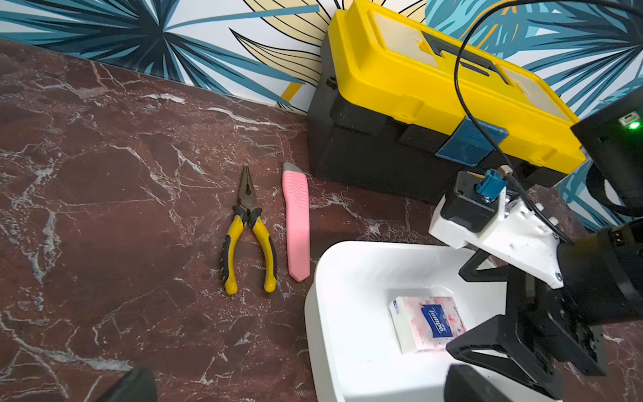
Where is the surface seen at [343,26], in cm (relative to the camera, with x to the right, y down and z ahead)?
(2.6, -20.3, 38.6)

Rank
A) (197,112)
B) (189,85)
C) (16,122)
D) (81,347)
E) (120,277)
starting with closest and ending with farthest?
(81,347) → (120,277) → (16,122) → (197,112) → (189,85)

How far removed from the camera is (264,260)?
33.2 centimetres

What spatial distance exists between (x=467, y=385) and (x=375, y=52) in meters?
0.298

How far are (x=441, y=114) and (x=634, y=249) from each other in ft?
0.661

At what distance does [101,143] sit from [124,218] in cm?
10.3

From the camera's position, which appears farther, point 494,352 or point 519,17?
point 519,17

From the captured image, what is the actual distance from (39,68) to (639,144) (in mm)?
574

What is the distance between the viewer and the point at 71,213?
0.277 m

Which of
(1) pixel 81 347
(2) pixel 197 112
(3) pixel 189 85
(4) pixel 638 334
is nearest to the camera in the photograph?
(1) pixel 81 347

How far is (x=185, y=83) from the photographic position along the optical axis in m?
0.479

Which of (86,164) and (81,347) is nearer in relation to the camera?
(81,347)

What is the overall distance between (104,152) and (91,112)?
0.213 ft

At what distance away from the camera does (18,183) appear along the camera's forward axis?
272 millimetres

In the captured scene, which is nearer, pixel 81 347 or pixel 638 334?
pixel 81 347

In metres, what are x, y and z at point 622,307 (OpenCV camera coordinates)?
(0.194, 0.065, 0.212)

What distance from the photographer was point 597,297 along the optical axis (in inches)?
8.61

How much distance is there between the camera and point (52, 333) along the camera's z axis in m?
0.221

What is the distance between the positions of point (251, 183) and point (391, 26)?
0.250 m

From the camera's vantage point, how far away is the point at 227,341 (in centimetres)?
27.0

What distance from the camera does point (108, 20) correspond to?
39.7cm

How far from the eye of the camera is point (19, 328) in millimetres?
214

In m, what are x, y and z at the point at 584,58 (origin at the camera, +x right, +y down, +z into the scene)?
(0.471, -0.240, 0.590)
